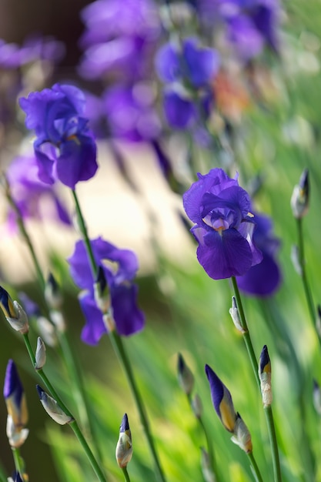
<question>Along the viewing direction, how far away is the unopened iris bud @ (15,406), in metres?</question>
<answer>0.879 metres</answer>
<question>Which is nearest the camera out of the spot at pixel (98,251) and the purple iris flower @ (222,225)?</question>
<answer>the purple iris flower @ (222,225)</answer>
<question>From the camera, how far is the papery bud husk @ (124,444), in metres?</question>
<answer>0.827 metres</answer>
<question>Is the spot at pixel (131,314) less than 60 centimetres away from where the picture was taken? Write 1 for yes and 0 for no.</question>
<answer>0</answer>
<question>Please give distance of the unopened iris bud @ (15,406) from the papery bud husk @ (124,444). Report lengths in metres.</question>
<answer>0.118 metres</answer>
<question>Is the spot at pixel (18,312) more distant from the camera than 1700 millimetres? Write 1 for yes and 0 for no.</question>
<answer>0</answer>
